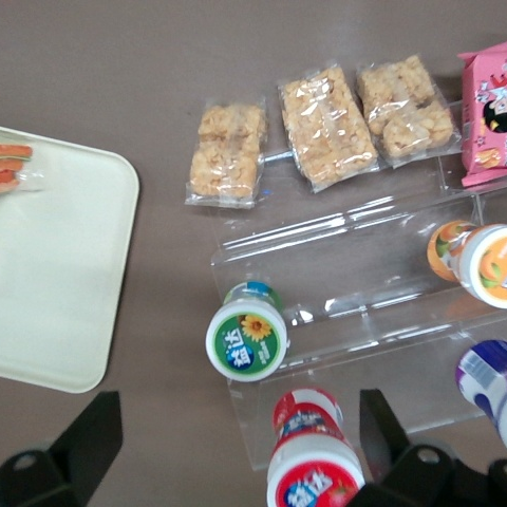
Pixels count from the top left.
**Question:** I'm trying to tell which is farther from the camera, the red-labelled bottle near (314,465) or the cream tray.
**Answer:** The cream tray

**Question:** How much jaw opening does the green gum require (cm)?
**Answer:** 5.3 centimetres

**Question:** What's the distance between the cream tray near (44,275) and the red-labelled bottle near (314,465) (cm)?
**Answer:** 36.1 centimetres

**Question:** Compute the depth of the orange-labelled bottle near (492,263) in camera coordinates. I need it in cm.
**Answer:** 26.2 centimetres

